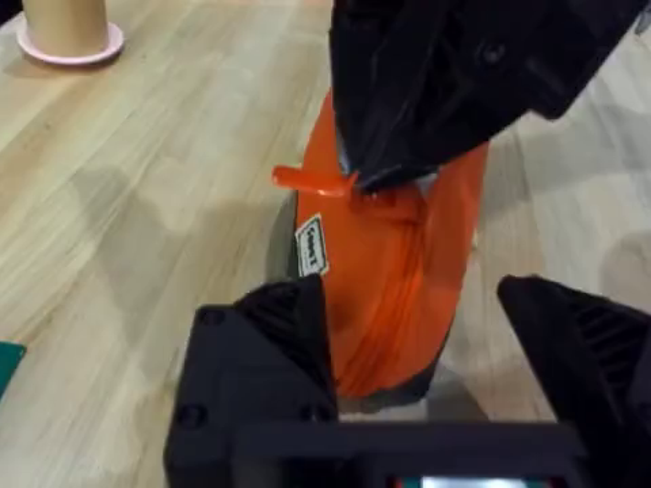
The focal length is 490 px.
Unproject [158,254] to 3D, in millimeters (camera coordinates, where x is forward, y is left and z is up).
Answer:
(279, 96, -6)

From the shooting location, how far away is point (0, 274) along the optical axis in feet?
0.822

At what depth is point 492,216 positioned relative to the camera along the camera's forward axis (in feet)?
1.176

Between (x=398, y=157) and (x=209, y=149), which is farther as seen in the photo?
(x=209, y=149)

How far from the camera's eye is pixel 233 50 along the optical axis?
1.462ft

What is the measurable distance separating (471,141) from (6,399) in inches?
8.57

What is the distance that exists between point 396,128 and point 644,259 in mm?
295

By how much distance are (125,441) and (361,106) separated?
17.0 cm

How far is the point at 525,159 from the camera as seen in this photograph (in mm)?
416

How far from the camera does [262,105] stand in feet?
1.308

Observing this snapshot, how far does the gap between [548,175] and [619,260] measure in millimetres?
89

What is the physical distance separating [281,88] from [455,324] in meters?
0.248

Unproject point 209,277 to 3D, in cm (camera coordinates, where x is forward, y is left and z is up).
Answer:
(27.6, 6.6, -1.9)

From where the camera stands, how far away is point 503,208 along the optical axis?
368 millimetres

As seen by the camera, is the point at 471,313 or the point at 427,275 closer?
the point at 427,275

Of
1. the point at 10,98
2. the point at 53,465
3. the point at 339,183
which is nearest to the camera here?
the point at 339,183

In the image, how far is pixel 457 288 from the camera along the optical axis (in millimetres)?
234

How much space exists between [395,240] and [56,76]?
0.320 metres

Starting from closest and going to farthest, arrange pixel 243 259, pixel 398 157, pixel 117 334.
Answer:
1. pixel 398 157
2. pixel 117 334
3. pixel 243 259

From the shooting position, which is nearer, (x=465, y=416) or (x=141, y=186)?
(x=465, y=416)

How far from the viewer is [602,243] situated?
1.187 ft

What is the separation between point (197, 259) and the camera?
283mm

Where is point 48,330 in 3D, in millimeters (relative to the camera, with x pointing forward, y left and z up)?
(236, 137, -42)
